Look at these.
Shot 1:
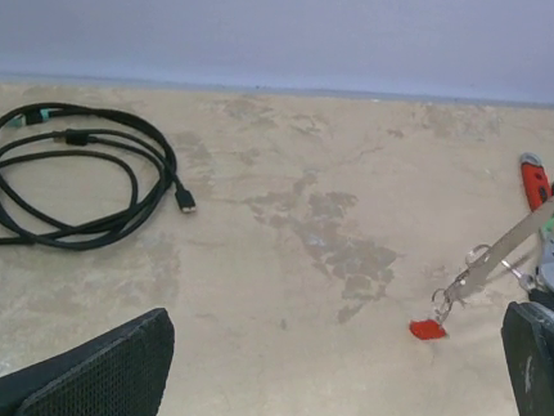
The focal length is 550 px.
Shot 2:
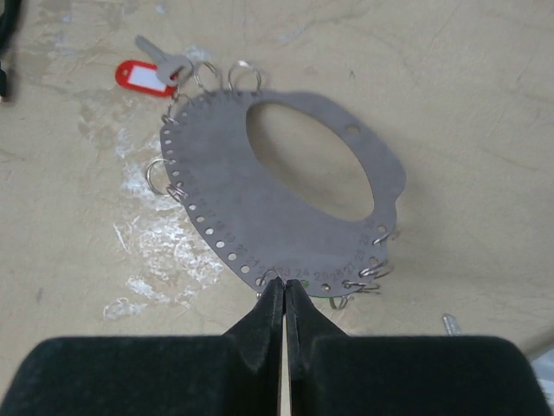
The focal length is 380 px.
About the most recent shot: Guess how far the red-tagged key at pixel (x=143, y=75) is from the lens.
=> 10.8 inches, roughly.
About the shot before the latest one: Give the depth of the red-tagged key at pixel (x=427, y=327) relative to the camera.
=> I'd say 20.8 inches.
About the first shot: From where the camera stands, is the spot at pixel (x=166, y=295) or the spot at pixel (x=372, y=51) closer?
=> The spot at pixel (x=166, y=295) is nearer.
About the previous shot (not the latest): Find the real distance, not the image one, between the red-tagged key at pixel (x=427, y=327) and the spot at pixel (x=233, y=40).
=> I'd say 16.5 inches.
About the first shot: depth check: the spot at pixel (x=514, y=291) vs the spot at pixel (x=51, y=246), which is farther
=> The spot at pixel (x=514, y=291) is the farther one.
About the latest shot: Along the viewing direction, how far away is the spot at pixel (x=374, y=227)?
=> 8.4 inches.
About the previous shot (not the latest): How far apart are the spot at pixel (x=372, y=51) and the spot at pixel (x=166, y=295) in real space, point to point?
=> Looks like 17.7 inches.
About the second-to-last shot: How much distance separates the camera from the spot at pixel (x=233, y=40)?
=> The camera is 27.8 inches from the spot at pixel (x=233, y=40).
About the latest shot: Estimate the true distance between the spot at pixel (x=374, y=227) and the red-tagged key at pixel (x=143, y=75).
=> ~7.7 inches
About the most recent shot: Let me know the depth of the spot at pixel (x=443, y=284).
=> Close to 9.0 inches.
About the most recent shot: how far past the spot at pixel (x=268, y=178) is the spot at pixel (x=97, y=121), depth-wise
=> 2.1 inches.
